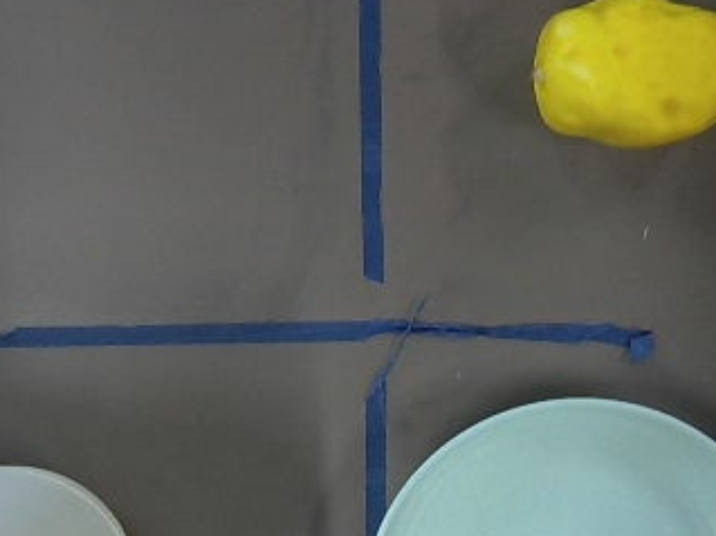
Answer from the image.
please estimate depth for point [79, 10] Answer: about 0.485 metres
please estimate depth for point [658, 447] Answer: about 0.491 metres
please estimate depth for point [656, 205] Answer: about 0.500 metres
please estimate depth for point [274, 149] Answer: about 0.492 metres
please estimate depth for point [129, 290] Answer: about 0.492 metres
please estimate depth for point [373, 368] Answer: about 0.499 metres
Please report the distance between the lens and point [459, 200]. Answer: about 0.496 metres
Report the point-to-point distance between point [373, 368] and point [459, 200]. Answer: about 0.090 metres
